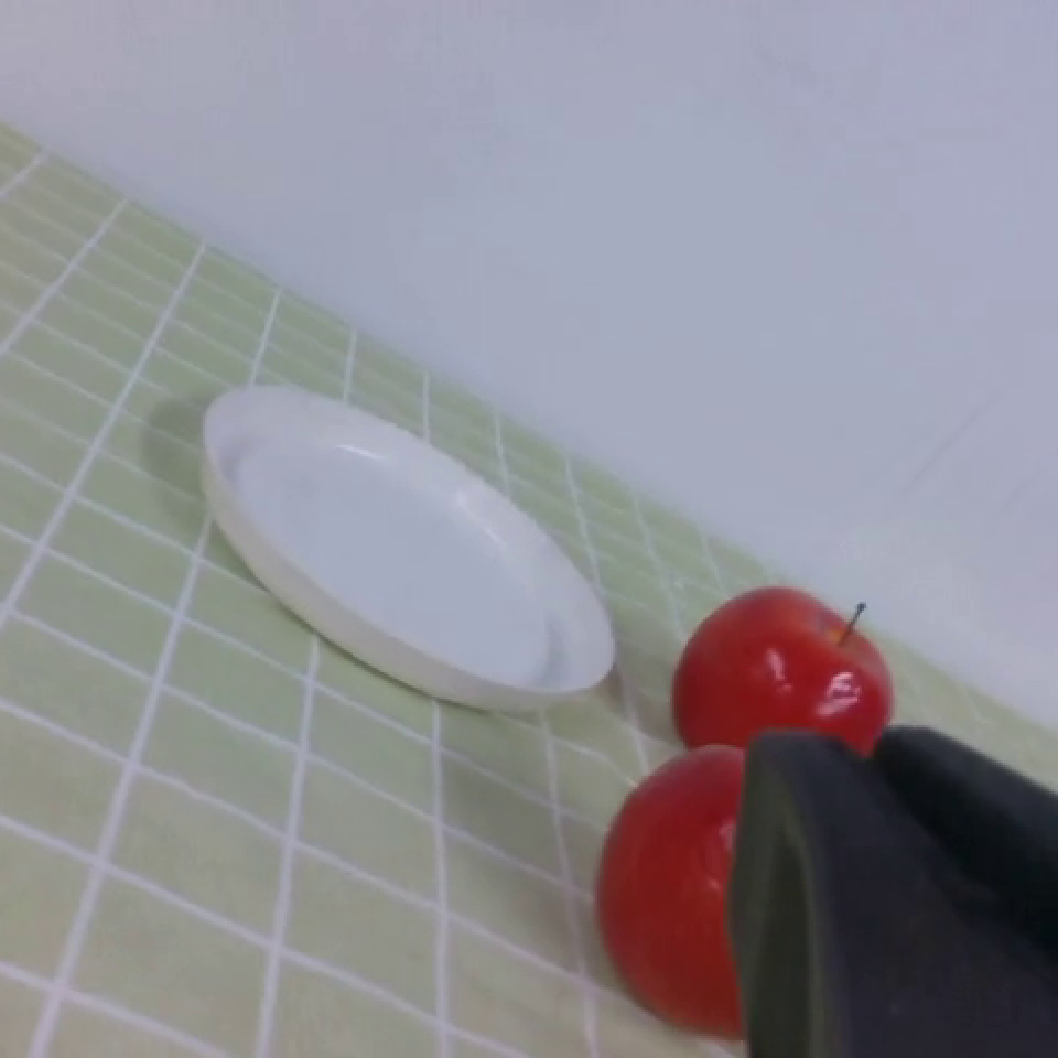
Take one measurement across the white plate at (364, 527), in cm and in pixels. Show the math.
Actual size ~ 19.2 cm
Opposite edges: (204, 432), (600, 680)
Size in pixels = sqrt((600 - 204)**2 + (680 - 432)**2) = 467 px
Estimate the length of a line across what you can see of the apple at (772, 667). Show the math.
Actual size ~ 8.2 cm
Opposite edges: (678, 663), (889, 674)
Size in pixels = sqrt((889 - 678)**2 + (674 - 663)**2) = 211 px
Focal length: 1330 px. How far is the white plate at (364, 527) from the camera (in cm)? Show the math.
Distance from the camera = focal length * actual size / size in pixels = 1330 * 19.2 / 467 = 54.7 cm
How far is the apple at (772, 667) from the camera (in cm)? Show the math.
Distance from the camera = focal length * actual size / size in pixels = 1330 * 8.2 / 211 = 51.7 cm
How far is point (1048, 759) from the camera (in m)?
0.767
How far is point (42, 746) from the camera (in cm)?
37.1
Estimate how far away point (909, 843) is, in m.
0.085
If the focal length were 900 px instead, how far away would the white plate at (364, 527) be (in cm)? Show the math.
Distance from the camera = focal length * actual size / size in pixels = 900 * 19.2 / 467 = 37.0 cm
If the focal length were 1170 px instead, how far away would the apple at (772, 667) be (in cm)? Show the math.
Distance from the camera = focal length * actual size / size in pixels = 1170 * 8.2 / 211 = 45.5 cm
